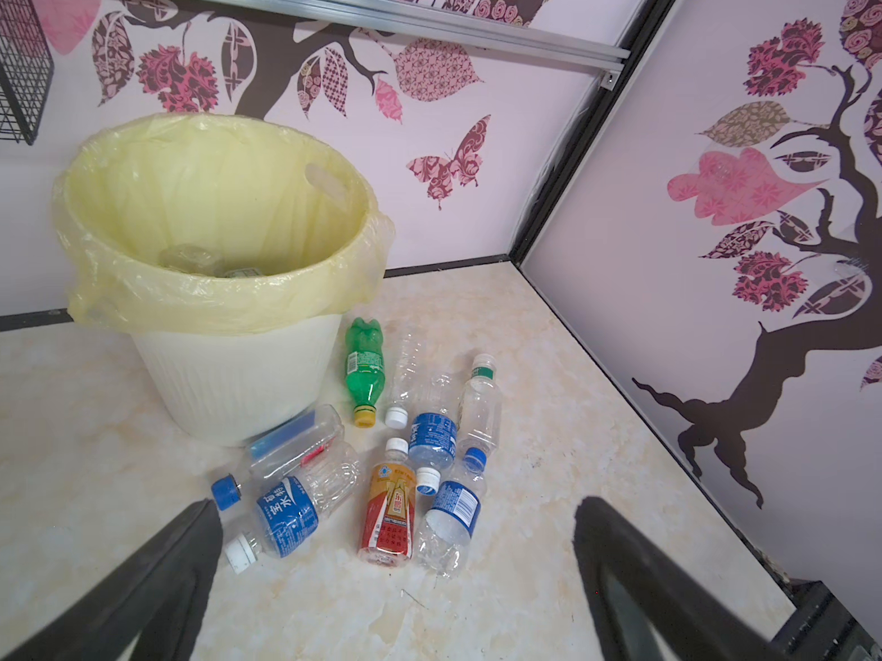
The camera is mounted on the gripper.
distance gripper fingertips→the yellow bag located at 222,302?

9.1 inches

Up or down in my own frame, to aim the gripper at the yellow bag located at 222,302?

down

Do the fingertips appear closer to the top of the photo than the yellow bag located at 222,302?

no

